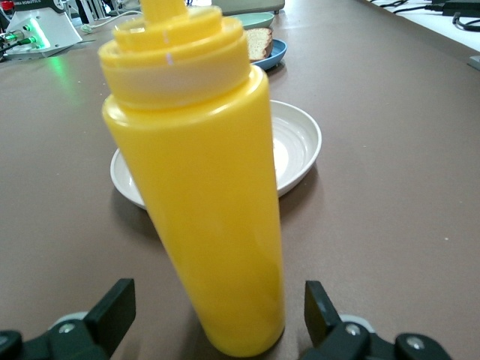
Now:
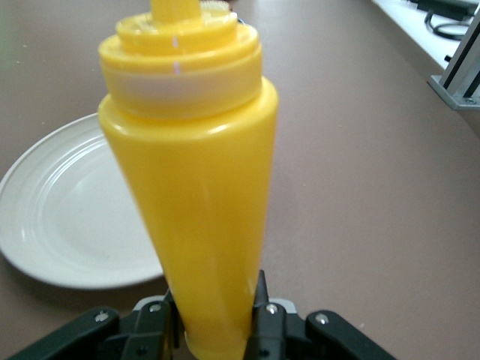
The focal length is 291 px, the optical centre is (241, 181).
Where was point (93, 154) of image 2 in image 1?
hidden
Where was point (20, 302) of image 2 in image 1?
[138, 239]
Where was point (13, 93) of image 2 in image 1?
[101, 113]
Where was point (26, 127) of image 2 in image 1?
hidden
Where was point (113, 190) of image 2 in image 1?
hidden
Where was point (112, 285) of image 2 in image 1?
hidden
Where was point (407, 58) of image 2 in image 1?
[442, 50]
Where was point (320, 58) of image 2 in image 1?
[356, 61]
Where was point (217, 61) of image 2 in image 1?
moved
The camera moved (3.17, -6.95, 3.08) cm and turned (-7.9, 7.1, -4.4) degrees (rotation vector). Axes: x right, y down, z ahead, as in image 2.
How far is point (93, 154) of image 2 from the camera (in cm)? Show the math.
Match in image 1: hidden, so can't triangulate
Depth by eye: about 27.2 cm
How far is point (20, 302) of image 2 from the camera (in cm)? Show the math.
Match in image 1: (138, 239)
Lens distortion: small
Without the rotation = (138, 239) rotated by (7.9, -7.1, 4.4) degrees = (95, 190)
Disparity in y = 190 - 302 = -112 px
Pixels from centre = 190 - 181 = 9 px
Depth = (focal length * move down - pixels from centre * move ahead) / disparity = (291 * (-6.95) - 9 * 3.08) / (-112) = (-2022.45 - 27.72) / (-112) = -2050.17 / (-112) = 18.3 cm
